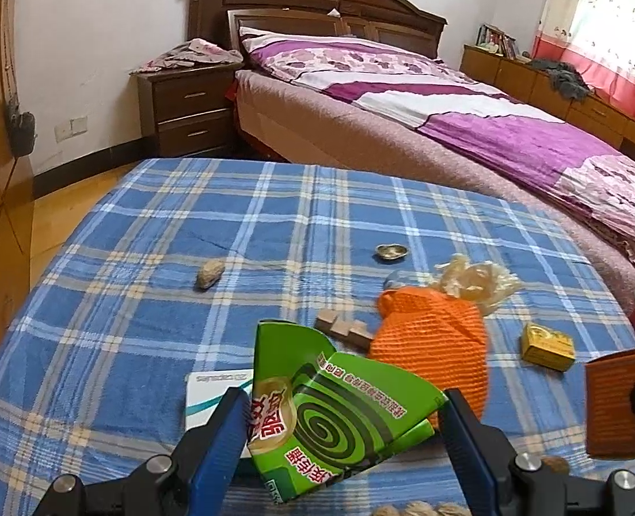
<question>Looking at this photo, what's the depth of the green mosquito-coil box at pixel 346,410?
A: 11 centimetres
B: 5 centimetres
C: 23 centimetres</question>
<answer>A</answer>
<question>closest to cam between point 44,261 and point 221,19?
A: point 221,19
B: point 44,261</question>
<answer>B</answer>
<question>Depth to point 425,31, please.
A: 837 centimetres
B: 126 centimetres
C: 237 centimetres
D: 446 centimetres</question>
<answer>C</answer>
<question>What's the straight distance from the green mosquito-coil box at pixel 346,410 over to point 564,296?
A: 29 centimetres
B: 55 centimetres</question>
<answer>A</answer>
<question>Is point 564,296 less than 70 centimetres out from the lens?
A: No
B: Yes</question>
<answer>B</answer>
<question>Which is nearer in depth, point 517,73 or point 221,93?
A: point 517,73
B: point 221,93</question>
<answer>B</answer>
<question>How far back from the lens is point 414,103?
A: 110 centimetres
B: 74 centimetres</question>
<answer>A</answer>
<question>Distance, point 44,261 to point 425,31?
A: 474 centimetres
B: 294 centimetres</question>
<answer>B</answer>
